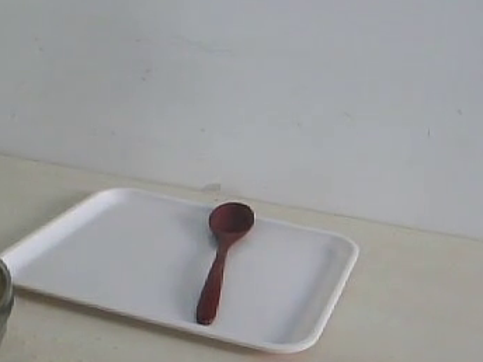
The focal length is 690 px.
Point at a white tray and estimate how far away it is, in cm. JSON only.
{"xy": [129, 253], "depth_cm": 59.3}
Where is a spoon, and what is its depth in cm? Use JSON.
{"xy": [232, 219], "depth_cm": 64.7}
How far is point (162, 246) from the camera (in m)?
0.609
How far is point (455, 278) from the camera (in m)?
0.618
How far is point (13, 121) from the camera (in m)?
0.747
